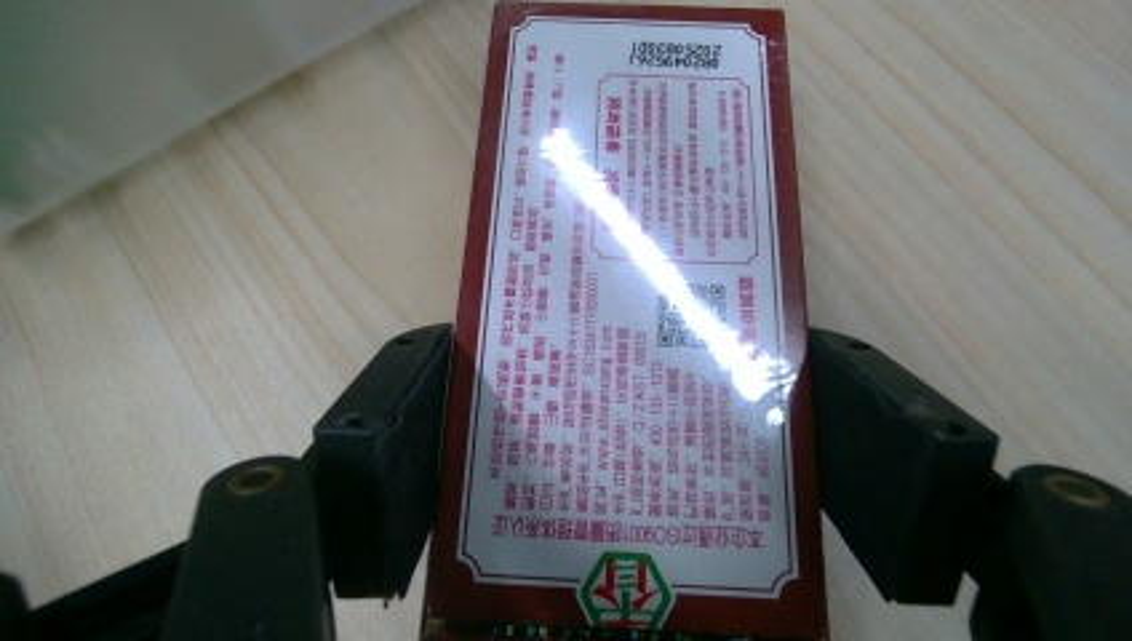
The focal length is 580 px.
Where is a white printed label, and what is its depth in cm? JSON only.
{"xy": [631, 439], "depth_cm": 9.2}
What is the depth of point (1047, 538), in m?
0.054
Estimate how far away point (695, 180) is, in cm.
10.7
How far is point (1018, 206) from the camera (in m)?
0.130
